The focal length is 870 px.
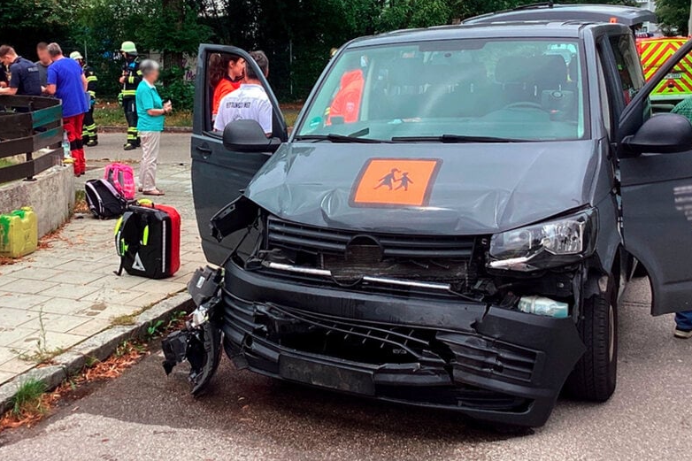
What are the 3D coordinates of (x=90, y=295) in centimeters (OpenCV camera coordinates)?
(-191, 48, 657)

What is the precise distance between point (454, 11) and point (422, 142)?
29885 millimetres

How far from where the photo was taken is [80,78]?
41.7 ft

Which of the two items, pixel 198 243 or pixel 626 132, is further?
pixel 198 243

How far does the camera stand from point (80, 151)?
12646mm

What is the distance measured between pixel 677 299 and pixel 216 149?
10.5 ft

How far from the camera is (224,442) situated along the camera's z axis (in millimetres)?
4254

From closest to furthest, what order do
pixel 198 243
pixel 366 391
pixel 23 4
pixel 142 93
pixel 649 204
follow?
pixel 366 391
pixel 649 204
pixel 198 243
pixel 142 93
pixel 23 4

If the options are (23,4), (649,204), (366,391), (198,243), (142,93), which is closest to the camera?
(366,391)

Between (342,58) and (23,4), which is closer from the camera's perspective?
(342,58)

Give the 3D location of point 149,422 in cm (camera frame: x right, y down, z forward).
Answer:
(-103, 101, 456)

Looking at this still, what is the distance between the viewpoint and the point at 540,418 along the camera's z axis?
4.02 m

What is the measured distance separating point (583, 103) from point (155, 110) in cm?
771

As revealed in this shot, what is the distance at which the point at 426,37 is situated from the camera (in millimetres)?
5494

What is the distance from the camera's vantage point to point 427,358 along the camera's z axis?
12.9 feet

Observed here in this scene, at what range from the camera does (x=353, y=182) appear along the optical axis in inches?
174

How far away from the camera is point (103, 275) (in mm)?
7144

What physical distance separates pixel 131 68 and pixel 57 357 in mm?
11082

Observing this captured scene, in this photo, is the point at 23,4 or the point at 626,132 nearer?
the point at 626,132

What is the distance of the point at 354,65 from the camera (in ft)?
18.4

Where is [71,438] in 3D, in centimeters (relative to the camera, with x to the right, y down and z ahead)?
(-139, 105, 441)

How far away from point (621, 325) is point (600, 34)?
205cm

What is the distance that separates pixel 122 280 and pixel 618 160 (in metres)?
4.02
